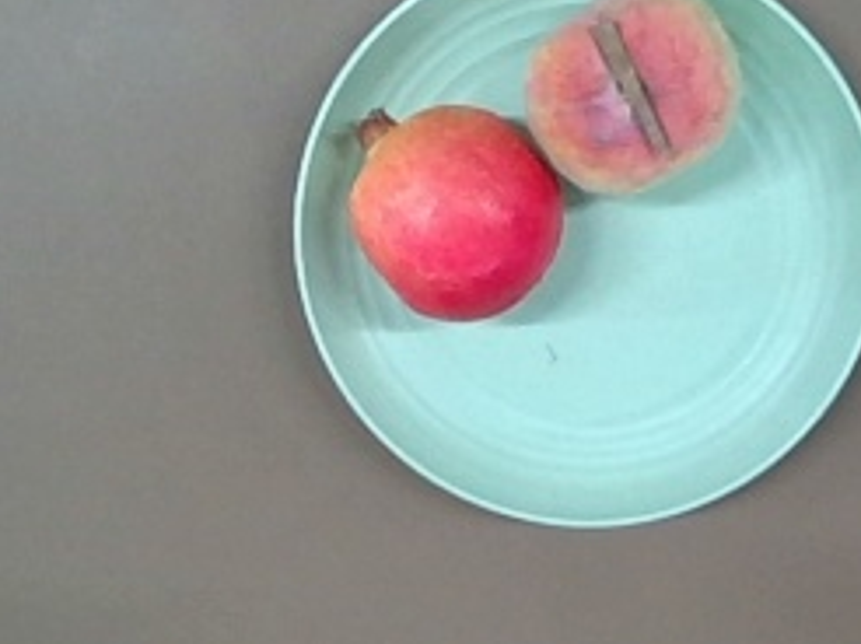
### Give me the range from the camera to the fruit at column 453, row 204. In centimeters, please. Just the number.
46.8

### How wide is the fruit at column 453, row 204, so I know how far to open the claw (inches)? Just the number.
2.9

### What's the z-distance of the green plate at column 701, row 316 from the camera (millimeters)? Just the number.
543

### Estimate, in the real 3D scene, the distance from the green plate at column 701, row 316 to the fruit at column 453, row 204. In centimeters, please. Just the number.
12.5

